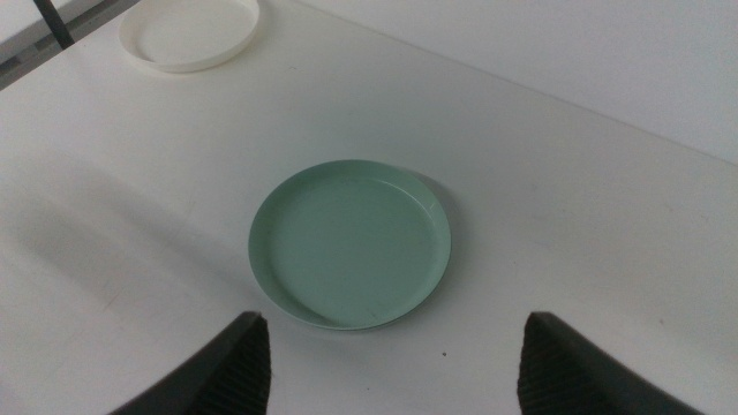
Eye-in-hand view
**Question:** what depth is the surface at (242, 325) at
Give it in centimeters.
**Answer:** 10.6cm

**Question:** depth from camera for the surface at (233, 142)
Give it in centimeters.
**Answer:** 59.1cm

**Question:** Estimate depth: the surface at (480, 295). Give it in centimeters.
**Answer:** 45.6cm

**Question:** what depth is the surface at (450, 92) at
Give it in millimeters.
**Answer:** 620mm

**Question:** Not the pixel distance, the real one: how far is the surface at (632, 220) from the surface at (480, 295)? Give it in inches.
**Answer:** 6.7in

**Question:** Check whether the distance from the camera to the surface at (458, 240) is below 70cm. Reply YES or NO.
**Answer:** YES

